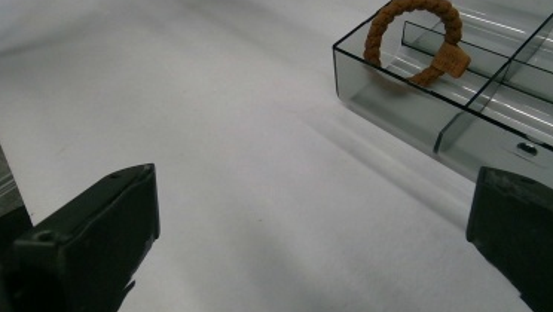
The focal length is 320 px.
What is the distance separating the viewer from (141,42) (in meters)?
0.276

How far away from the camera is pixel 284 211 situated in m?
0.161

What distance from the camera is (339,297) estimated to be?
5.27 inches

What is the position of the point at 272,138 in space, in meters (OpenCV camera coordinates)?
(-0.002, -0.010, 0.188)

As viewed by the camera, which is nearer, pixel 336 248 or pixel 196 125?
pixel 336 248

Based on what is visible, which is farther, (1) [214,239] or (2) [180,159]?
(2) [180,159]

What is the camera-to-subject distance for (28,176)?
0.210 m

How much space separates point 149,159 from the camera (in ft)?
0.649

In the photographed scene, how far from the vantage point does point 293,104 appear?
7.85 inches

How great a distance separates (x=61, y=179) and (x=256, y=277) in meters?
0.144

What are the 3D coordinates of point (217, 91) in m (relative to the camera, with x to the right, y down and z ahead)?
(-0.040, -0.044, 0.220)

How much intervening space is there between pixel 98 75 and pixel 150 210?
22.5 centimetres

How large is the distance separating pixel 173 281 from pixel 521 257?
135mm

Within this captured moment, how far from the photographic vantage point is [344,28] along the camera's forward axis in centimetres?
23.2

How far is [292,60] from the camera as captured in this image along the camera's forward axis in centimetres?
22.4

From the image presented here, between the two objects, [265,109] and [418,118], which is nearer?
[418,118]

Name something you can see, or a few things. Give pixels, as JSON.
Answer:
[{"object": "braided orange-brown ring", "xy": [414, 39]}]

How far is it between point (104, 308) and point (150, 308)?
0.306 ft
